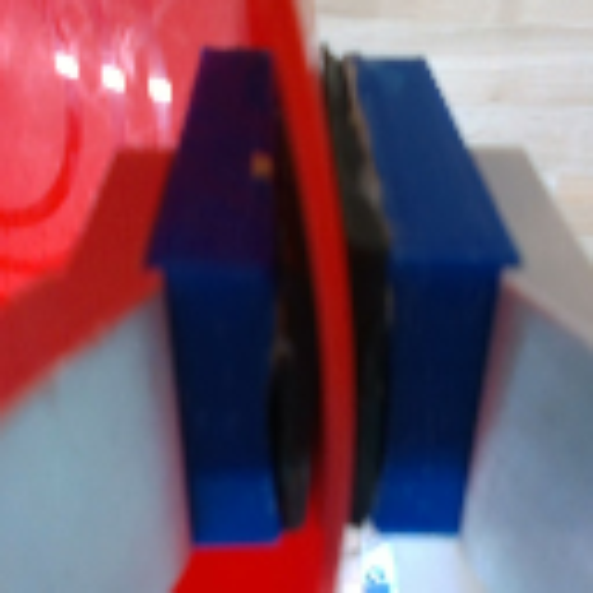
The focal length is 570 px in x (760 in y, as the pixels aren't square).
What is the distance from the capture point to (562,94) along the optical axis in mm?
376

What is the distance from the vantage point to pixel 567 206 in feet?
1.34

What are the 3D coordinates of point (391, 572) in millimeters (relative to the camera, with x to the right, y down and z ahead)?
(71, 157, 435)

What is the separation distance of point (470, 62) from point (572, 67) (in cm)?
6.6

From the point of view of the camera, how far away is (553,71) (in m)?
0.37

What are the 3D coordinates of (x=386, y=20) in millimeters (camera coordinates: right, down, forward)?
(55, -126, 353)

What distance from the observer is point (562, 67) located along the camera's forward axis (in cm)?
36.9

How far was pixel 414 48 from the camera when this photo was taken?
1.183 ft

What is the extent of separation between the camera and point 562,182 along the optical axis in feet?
1.31

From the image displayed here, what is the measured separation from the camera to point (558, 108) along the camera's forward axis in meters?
0.38

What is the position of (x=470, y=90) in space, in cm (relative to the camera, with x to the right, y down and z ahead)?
(11.2, -9.9, 37.3)

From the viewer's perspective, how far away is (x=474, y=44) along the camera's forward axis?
361 millimetres

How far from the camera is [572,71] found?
0.37 m
